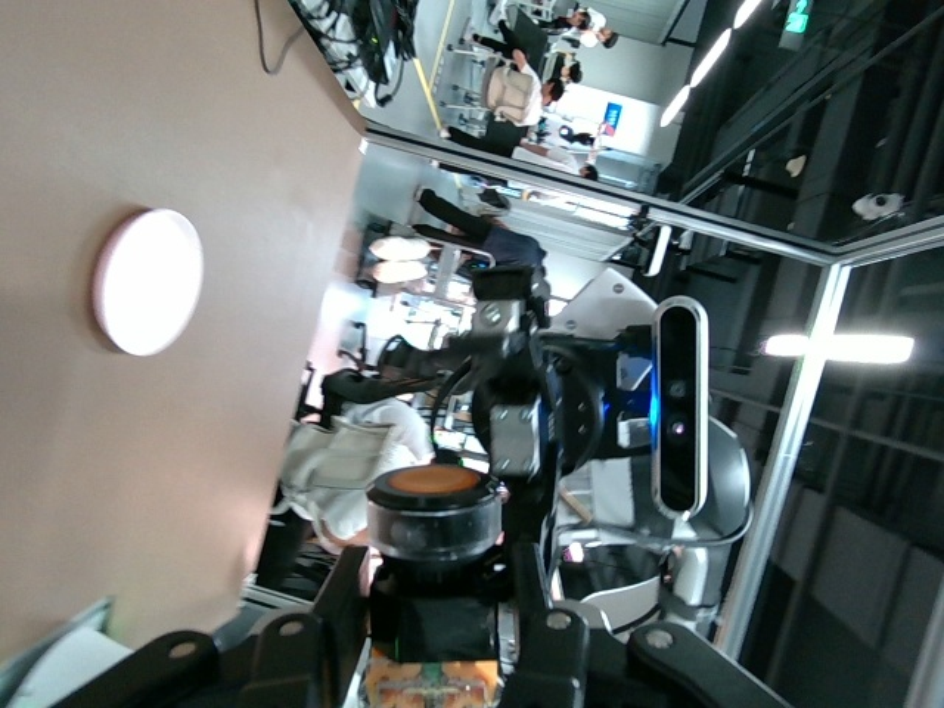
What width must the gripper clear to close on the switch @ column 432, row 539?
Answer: The real-world width of the switch @ column 432, row 539 is close to 3.6 cm.
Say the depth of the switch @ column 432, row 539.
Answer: Relative to the camera, the switch @ column 432, row 539 sits at a depth of 14.6 cm.
